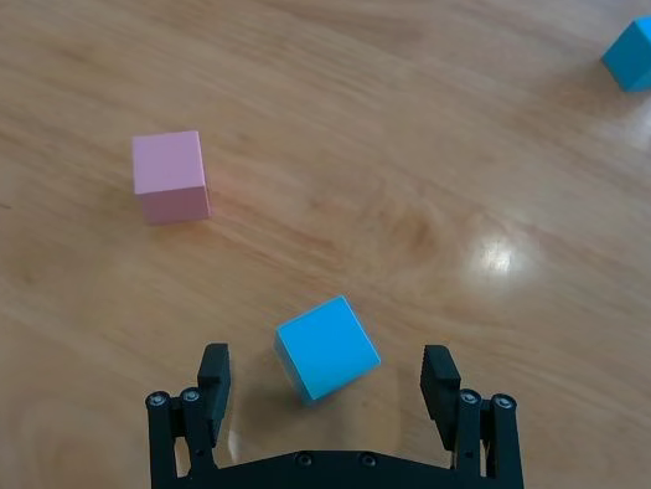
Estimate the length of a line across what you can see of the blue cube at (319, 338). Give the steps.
True size ~ 3.0 cm
Endpoints: (306, 313), (345, 385)
Apparent size = sqrt((345 - 306)**2 + (385 - 313)**2) = 82 px
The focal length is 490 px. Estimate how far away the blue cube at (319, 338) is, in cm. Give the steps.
Depth = focal length * true size / apparent size = 490 * 3.0 / 82 = 17.9 cm
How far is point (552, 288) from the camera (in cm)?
23.5
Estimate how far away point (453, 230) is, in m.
0.244
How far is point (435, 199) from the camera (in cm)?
25.2
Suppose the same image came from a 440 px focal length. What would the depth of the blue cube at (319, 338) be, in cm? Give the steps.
Depth = focal length * true size / apparent size = 440 * 3.0 / 82 = 16.1 cm
